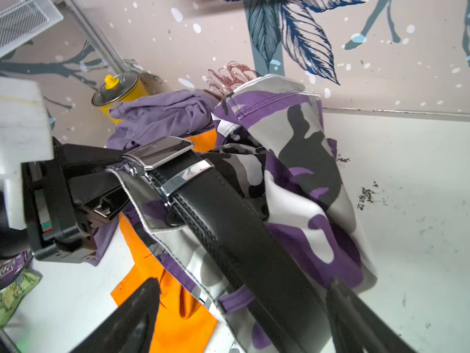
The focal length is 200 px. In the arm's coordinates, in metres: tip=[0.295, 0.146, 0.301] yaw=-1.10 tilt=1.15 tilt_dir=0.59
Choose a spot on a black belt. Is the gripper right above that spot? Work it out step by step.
Black belt: at (252, 260)
Where the gripper would land: (258, 299)
Offset right in the image ≈ -0.001 m
Offset up in the image ≈ 0.020 m
Image right, in the arm's axes = (cos(yaw), sin(yaw)) = (cos(-1.10), sin(-1.10)) = (0.454, -0.891)
Image up, in the arm's axes = (-sin(yaw), cos(yaw)) = (0.891, 0.454)
Move = offset right · image right + offset up · image up = -0.001 · (0.454, -0.891) + 0.020 · (0.891, 0.454) = (0.017, 0.010) m
Goal = tip + move = (0.295, 0.146) + (0.017, 0.010) = (0.312, 0.156) m
Distance to move = √(0.017² + 0.010²) = 0.01972 m
Lined up (within 0.02 m)? 0.01972 < 0.02, so yes
